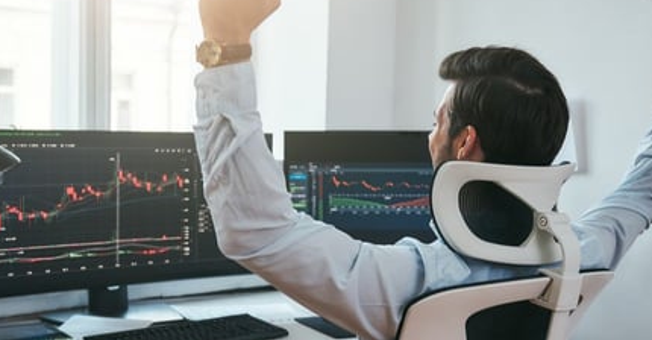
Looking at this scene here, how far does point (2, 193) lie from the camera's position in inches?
81.0

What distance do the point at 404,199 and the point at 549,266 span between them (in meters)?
1.19

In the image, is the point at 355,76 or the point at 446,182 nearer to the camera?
the point at 446,182

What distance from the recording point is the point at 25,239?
211 centimetres

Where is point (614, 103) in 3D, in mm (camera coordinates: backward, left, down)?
(-2350, -730, -167)

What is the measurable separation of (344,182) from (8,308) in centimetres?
90

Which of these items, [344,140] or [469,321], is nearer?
[469,321]

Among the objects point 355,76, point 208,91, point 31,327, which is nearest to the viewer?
point 208,91

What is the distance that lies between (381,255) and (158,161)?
117cm

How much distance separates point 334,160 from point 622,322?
2.76 ft

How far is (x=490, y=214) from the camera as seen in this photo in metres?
1.32

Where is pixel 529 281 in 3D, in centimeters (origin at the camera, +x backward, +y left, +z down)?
(-123, -27, 15)

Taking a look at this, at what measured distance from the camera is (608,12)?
2.37 metres

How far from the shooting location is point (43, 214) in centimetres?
213

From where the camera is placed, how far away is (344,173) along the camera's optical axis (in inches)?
96.4

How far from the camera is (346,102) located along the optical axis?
3.00 meters

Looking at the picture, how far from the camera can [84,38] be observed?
2.70 m

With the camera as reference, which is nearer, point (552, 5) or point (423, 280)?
point (423, 280)

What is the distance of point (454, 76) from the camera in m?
1.37

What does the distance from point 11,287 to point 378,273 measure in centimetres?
117

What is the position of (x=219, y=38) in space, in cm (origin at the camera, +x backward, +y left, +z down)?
(-115, 13, -16)

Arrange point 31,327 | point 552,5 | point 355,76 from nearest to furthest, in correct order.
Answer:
point 31,327 < point 552,5 < point 355,76

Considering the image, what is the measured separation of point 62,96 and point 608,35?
1.53 m
